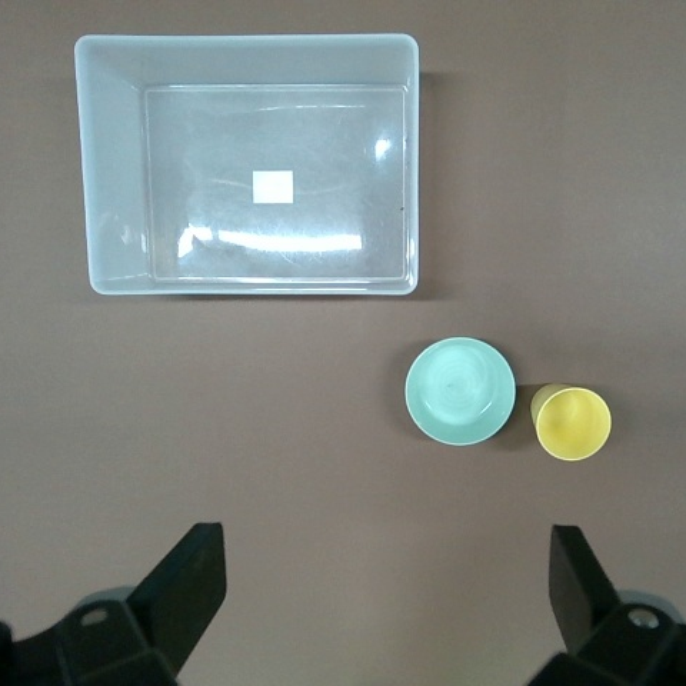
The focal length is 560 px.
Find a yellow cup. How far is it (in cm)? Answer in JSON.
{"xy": [573, 423], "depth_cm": 59.4}
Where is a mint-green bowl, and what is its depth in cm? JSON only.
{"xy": [459, 390], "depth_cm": 64.6}
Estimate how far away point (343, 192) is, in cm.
62.4
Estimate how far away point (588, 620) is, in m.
0.115
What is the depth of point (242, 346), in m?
0.643
